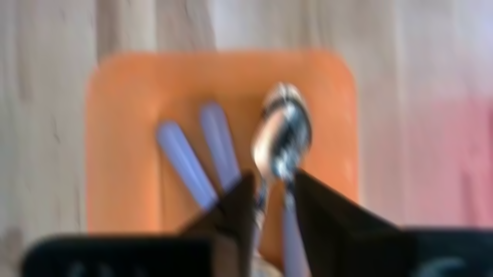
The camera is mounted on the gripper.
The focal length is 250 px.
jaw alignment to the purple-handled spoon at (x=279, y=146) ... 0.004 metres to the right and 0.005 metres up
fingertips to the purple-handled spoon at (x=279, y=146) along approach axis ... 0.028 metres
